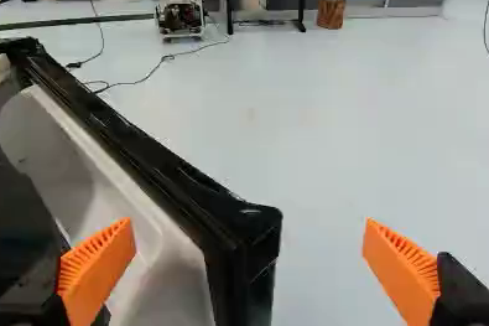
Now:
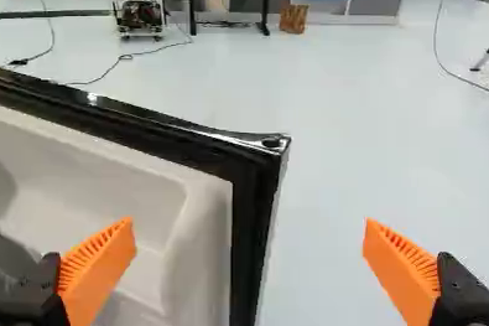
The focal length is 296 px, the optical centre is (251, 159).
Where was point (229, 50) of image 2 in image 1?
[266, 47]
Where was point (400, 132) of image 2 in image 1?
[446, 127]
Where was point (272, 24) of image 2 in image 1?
[309, 20]
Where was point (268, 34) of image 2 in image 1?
[304, 30]
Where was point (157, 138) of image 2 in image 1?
moved
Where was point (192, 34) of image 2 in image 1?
[229, 33]
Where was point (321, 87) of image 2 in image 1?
[360, 82]
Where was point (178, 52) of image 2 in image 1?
[216, 52]
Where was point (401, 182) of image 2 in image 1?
[447, 179]
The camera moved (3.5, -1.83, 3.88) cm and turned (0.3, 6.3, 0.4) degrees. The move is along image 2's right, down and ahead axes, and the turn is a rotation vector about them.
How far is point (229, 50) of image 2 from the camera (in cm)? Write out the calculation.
Same point in image 1: (266, 47)
Lens distortion: small
Corrected for the turn = (266, 47) rotated by (-0.3, -6.3, -0.4) degrees = (233, 49)
Parallax in x = 233 - 229 = 4 px, too small to triangulate
Depth by eye ≈ 310.8 cm
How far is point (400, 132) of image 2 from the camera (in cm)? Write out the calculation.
Same point in image 1: (446, 127)
Lens distortion: small
Corrected for the turn = (446, 127) rotated by (-0.3, -6.3, -0.4) degrees = (402, 129)
Parallax in y = 129 - 132 = -3 px, too small to triangulate
Depth by eye ≈ 195.5 cm
